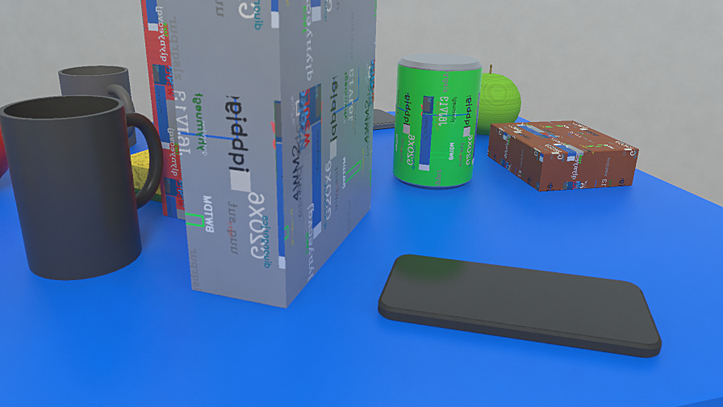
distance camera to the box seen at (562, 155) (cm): 52.7
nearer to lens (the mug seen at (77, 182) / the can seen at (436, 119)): mug
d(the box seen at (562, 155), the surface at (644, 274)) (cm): 16.0
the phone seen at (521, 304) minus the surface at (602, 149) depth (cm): -20.0
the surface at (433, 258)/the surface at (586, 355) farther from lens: surface at (433, 258)
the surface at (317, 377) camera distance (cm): 28.7
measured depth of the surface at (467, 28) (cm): 272.3
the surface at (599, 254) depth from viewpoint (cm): 42.0
